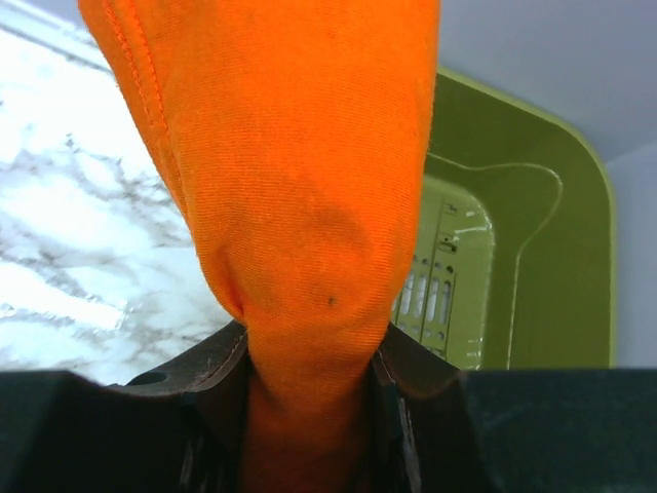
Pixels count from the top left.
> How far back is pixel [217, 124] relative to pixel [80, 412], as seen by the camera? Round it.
Estimated 4 cm.
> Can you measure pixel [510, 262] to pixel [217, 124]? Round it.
Approximately 44 cm.
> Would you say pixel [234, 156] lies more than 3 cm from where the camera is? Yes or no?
yes
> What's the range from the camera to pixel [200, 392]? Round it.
Somewhere near 7 cm.
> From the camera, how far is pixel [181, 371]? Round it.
Estimated at 8 cm.
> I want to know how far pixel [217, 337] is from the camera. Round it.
About 10 cm from the camera.
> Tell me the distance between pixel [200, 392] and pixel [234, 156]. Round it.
Just about 4 cm.
